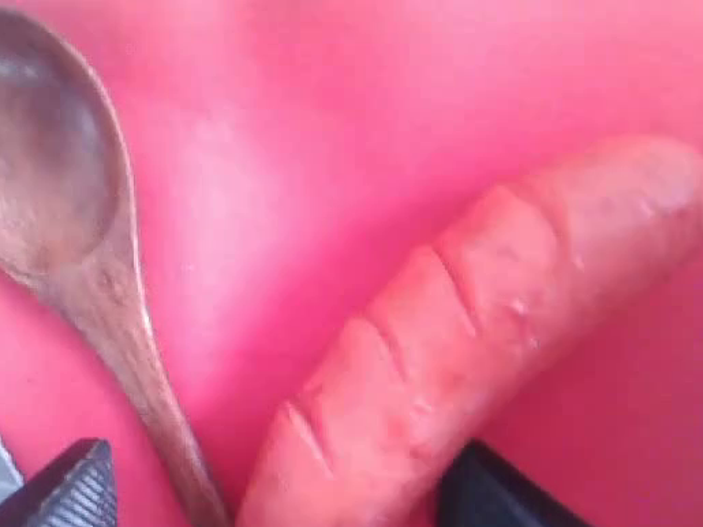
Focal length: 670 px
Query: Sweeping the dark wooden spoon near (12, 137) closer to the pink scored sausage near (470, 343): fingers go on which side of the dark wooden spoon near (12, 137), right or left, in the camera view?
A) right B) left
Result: B)
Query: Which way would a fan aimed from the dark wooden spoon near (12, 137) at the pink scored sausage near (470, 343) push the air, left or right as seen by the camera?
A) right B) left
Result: A)
